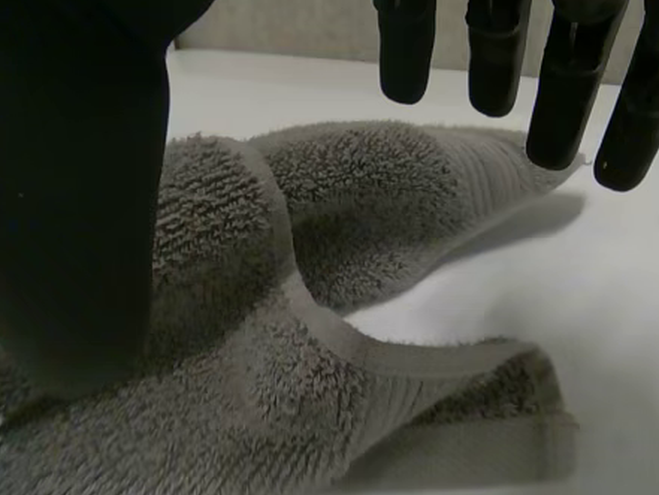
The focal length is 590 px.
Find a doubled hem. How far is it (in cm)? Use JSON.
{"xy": [493, 452], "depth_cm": 18.9}
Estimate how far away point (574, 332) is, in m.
0.24
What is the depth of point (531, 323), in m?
0.25
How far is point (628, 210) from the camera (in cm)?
33.2
